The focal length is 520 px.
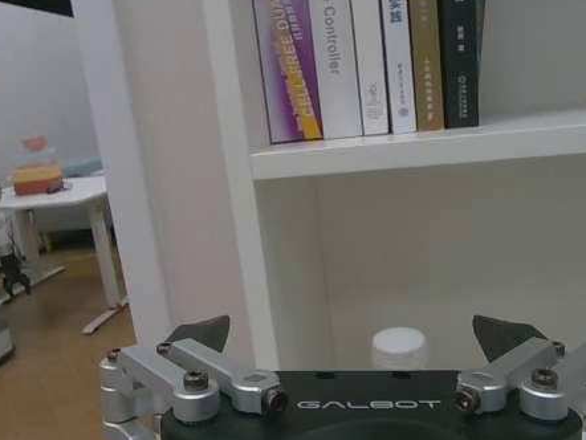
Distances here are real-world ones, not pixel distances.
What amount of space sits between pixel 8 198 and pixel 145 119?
2.707m

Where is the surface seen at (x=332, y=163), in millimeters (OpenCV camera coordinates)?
(26, -38, 348)

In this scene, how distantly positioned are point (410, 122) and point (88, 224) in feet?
14.857

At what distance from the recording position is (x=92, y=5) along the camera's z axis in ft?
1.954

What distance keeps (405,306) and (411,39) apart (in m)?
0.344

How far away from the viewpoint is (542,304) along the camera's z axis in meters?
0.582

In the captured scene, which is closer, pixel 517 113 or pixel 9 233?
pixel 517 113

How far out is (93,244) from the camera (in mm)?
4545

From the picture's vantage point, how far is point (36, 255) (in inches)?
143.23

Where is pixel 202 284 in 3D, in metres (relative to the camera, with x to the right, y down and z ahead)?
(-0.114, 0.081, 0.669)

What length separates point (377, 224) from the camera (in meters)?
0.600

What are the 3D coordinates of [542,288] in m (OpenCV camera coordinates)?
(0.285, 0.078, 0.577)

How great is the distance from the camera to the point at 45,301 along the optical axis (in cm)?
334.9

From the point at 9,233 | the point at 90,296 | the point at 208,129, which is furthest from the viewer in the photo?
the point at 90,296

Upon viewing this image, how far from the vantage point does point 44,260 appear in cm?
425.3

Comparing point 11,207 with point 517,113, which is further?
point 11,207

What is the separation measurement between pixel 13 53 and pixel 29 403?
3083mm

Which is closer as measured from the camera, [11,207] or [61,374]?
[61,374]

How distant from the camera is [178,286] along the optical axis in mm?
677

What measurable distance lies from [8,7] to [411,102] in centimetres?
472.0

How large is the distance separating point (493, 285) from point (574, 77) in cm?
24.3

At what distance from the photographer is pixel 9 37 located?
4.179m

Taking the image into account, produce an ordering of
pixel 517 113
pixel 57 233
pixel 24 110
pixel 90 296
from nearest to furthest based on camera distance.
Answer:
pixel 517 113
pixel 90 296
pixel 24 110
pixel 57 233
